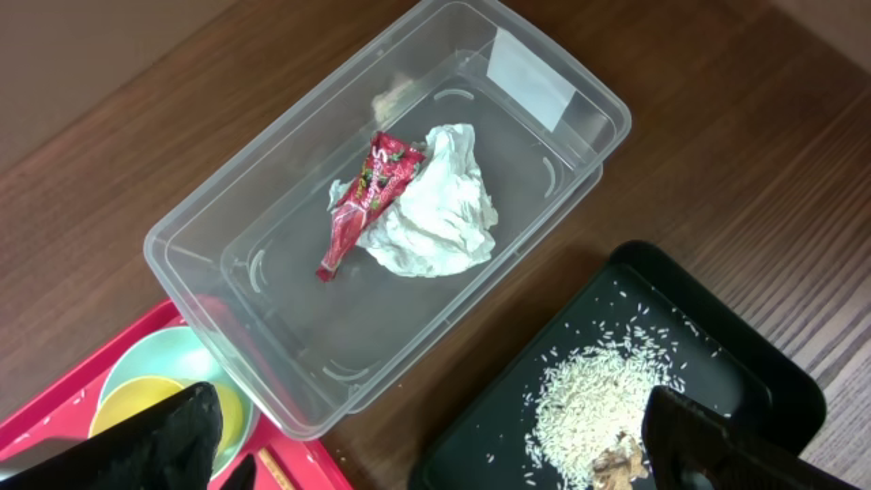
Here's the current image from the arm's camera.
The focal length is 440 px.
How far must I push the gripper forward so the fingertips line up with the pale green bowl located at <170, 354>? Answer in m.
0.21
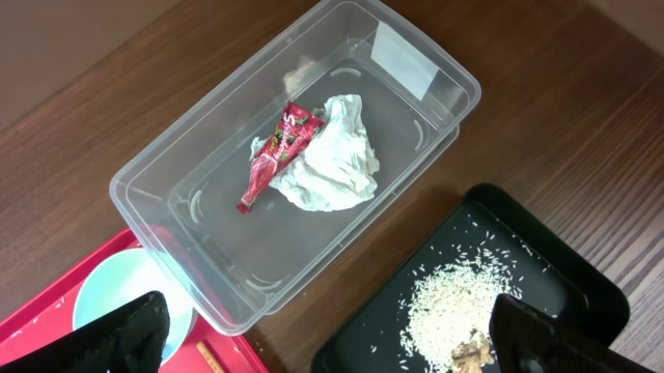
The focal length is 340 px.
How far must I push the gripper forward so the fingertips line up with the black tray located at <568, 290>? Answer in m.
0.21
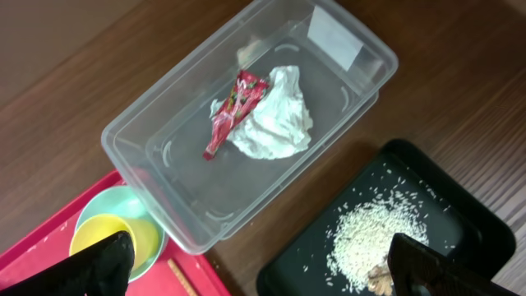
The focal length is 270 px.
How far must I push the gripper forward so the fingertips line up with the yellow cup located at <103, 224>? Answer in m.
0.19
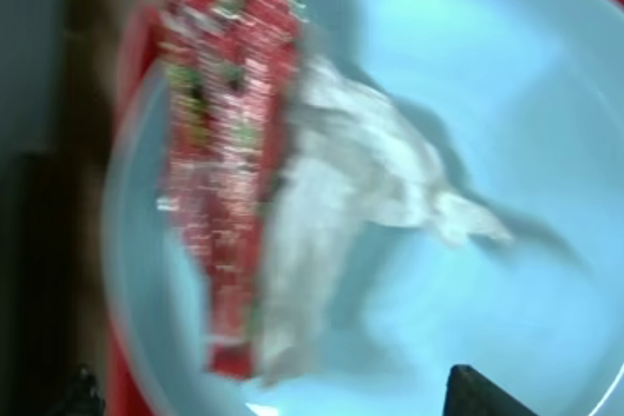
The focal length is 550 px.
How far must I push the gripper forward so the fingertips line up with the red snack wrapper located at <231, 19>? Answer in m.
0.12
